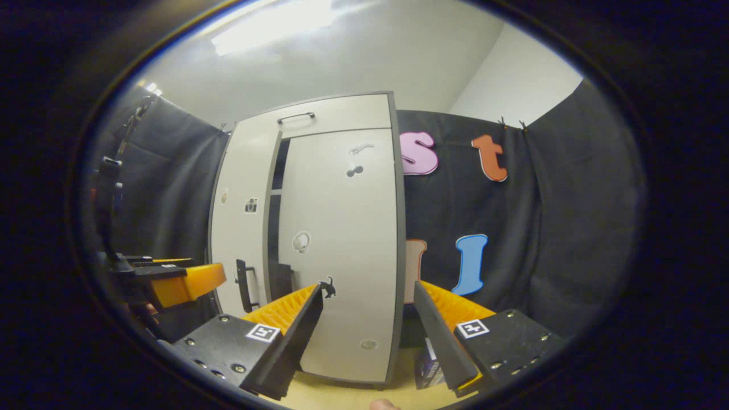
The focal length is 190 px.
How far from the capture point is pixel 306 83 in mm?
1366

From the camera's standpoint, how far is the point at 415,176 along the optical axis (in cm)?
68.9

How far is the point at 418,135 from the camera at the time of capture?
29.07 inches

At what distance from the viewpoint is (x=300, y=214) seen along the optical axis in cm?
36.2

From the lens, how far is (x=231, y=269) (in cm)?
32.2

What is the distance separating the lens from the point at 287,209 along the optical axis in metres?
0.369

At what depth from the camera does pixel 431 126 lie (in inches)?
29.63

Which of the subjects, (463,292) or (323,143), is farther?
(463,292)

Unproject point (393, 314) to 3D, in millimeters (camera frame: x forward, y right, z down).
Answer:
(291, 53, 227)

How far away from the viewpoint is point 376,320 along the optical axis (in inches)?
11.48

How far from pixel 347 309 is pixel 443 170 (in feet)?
2.127

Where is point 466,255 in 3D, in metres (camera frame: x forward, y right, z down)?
(0.585, 0.373, 0.199)

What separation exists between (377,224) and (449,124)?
75.8 centimetres

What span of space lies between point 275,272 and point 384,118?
18.80 inches

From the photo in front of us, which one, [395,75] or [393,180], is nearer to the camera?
[393,180]

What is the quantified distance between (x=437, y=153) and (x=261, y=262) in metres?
0.755

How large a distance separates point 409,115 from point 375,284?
2.825 ft

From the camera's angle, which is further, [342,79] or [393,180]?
[342,79]

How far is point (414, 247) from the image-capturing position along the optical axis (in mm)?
628

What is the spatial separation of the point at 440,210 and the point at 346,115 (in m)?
0.487

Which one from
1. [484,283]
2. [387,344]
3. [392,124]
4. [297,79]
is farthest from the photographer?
[297,79]

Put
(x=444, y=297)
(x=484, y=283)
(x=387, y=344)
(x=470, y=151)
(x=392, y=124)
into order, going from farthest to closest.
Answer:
1. (x=470, y=151)
2. (x=484, y=283)
3. (x=392, y=124)
4. (x=387, y=344)
5. (x=444, y=297)

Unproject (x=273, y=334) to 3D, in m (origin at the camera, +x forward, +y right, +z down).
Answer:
(0.061, -0.045, 0.070)
